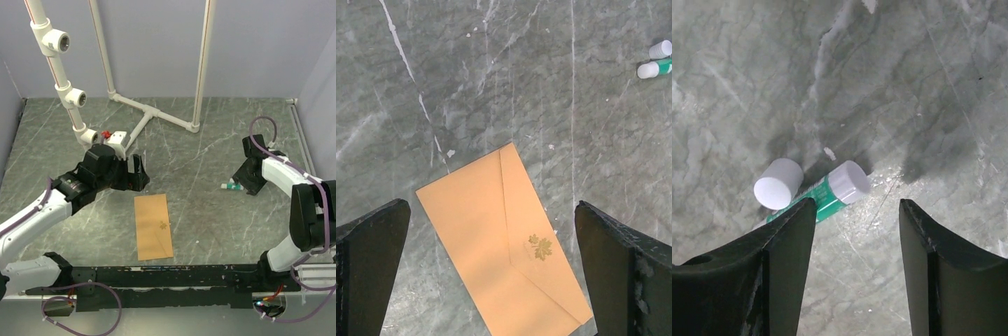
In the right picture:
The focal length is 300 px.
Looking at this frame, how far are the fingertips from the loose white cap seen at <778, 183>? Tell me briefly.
It's 4.0 cm.
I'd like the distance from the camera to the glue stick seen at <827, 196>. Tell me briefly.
15.1 cm.
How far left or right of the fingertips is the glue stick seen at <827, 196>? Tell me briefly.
For the glue stick seen at <827, 196>: 1.5 cm left.
